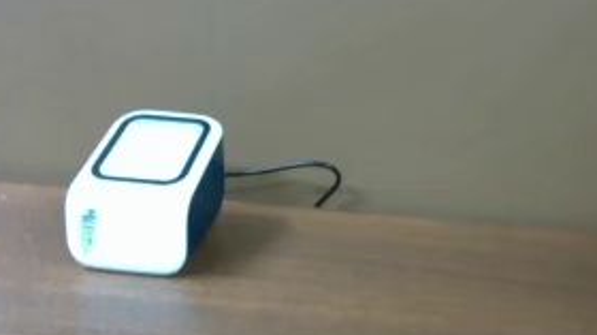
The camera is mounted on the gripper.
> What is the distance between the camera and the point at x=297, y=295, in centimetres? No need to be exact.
I'd estimate 50cm.
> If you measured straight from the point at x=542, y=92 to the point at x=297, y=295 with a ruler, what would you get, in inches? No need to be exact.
Roughly 11in.
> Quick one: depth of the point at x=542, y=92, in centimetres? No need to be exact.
58cm from the camera.
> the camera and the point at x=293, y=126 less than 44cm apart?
no
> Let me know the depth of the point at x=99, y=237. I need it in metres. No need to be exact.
I'd estimate 0.53m.
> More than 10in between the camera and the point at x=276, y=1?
yes
